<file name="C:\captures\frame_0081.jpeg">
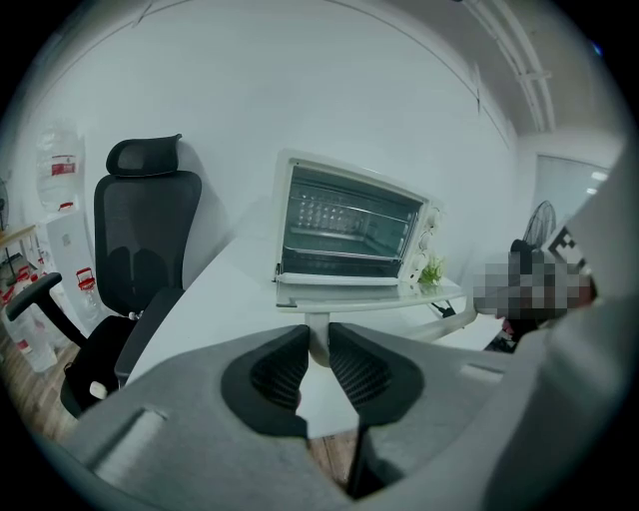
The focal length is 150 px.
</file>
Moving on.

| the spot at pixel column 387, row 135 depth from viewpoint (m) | 0.544 |
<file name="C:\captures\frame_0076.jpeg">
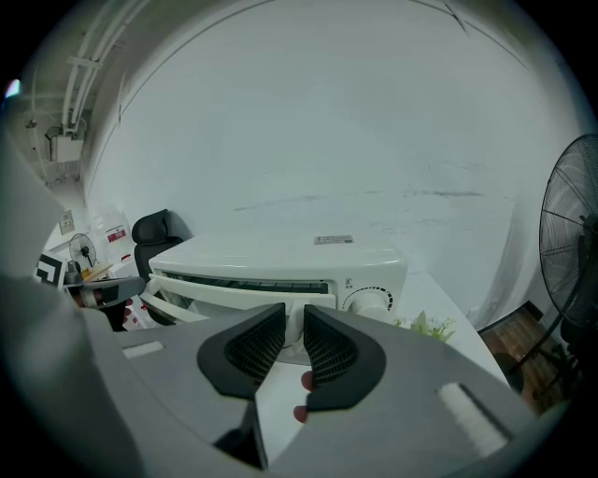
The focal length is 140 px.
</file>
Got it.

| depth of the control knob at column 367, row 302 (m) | 0.125 |
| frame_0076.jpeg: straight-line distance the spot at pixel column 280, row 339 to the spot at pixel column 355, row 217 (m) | 0.421 |
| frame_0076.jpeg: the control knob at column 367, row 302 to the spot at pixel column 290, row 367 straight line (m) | 0.223 |
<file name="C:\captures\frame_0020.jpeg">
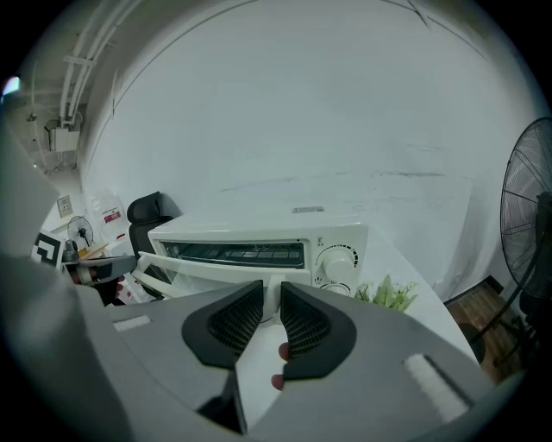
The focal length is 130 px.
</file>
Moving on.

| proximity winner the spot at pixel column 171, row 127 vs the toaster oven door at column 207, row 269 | toaster oven door at column 207, row 269 |
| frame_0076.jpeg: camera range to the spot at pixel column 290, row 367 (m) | 0.213 |
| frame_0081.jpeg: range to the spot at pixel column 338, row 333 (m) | 0.096 |
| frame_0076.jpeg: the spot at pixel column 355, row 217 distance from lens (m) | 0.440 |
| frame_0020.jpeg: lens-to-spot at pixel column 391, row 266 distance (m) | 0.452 |
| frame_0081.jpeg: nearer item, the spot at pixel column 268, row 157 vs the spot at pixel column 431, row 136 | spot at pixel column 268, row 157 |
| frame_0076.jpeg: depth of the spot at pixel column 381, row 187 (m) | 0.394 |
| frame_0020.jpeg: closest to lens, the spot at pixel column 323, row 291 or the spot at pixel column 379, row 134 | spot at pixel column 323, row 291 |
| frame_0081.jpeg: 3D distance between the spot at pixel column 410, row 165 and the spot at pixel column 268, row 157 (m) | 0.659 |
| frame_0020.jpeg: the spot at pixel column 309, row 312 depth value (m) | 0.070 |
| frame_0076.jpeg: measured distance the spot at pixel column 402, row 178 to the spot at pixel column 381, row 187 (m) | 0.076 |
